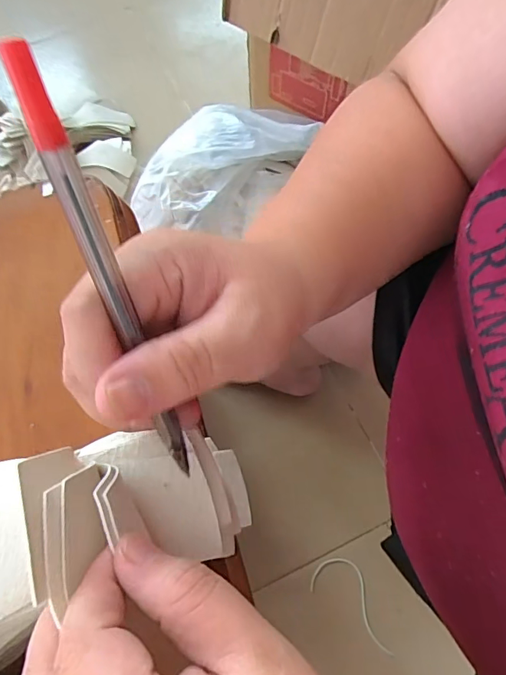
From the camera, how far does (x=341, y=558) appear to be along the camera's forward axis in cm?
65.0

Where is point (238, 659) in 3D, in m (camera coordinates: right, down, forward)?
(-0.004, 0.093, 0.133)

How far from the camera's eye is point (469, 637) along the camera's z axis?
9.51 inches

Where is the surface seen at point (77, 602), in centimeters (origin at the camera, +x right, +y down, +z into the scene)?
(-5.3, 7.9, 13.7)

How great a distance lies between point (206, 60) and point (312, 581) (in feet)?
3.305

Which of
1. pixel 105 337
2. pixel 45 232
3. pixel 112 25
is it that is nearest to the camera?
pixel 105 337

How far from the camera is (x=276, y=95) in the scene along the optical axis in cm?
77.3

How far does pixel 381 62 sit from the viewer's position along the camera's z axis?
0.559 m

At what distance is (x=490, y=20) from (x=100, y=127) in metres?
0.808

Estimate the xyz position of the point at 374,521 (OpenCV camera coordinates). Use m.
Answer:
(0.175, 0.265, 0.664)

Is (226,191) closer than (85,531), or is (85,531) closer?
(85,531)

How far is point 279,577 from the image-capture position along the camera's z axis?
64.1cm

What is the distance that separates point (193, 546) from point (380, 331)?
229 mm

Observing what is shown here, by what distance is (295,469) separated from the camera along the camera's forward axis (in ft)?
2.271

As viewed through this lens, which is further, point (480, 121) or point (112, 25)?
point (112, 25)

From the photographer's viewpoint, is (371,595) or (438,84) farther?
(371,595)

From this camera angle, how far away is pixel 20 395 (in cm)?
30.4

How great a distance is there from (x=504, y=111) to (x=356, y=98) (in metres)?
0.101

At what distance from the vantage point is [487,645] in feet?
0.763

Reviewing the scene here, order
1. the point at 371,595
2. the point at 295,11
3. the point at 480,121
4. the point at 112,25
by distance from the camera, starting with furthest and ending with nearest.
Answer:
the point at 112,25 → the point at 371,595 → the point at 295,11 → the point at 480,121

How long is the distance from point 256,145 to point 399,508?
0.511m

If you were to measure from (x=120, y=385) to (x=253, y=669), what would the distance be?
89 millimetres

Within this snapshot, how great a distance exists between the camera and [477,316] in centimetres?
19.9
